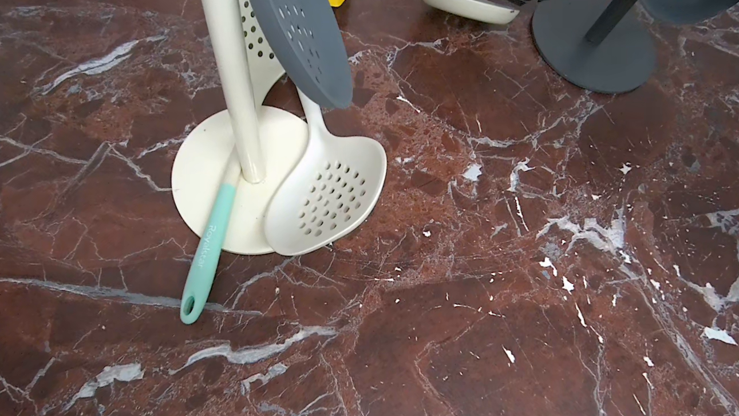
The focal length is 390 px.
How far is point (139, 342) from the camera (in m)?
0.289
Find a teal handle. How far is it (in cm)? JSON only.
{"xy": [204, 265], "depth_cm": 29.6}
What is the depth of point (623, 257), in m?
0.346
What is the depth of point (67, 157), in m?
0.335
